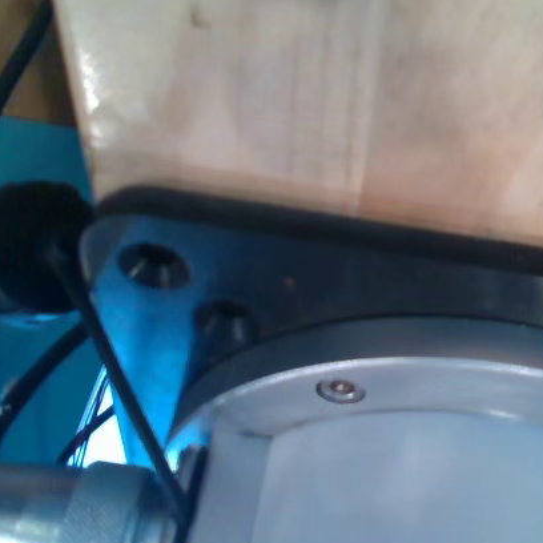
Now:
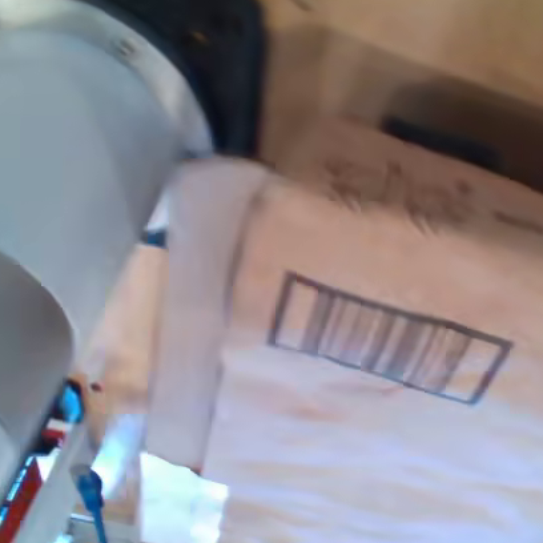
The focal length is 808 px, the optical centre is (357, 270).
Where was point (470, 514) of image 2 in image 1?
out of view
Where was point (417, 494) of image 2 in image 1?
out of view
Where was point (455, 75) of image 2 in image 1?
out of view
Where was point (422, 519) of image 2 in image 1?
out of view
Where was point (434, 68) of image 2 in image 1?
out of view
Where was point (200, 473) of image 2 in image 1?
out of view
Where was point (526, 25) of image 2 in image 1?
out of view
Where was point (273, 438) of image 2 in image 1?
out of view
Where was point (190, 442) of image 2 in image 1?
out of view
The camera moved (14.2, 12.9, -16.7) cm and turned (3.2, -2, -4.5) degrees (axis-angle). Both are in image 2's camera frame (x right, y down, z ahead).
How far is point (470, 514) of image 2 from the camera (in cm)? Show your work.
In image 1: out of view, so can't triangulate
Depth by eye ≈ 40.7 cm
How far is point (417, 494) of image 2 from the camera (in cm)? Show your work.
In image 1: out of view, so can't triangulate
Depth by eye ≈ 40.4 cm
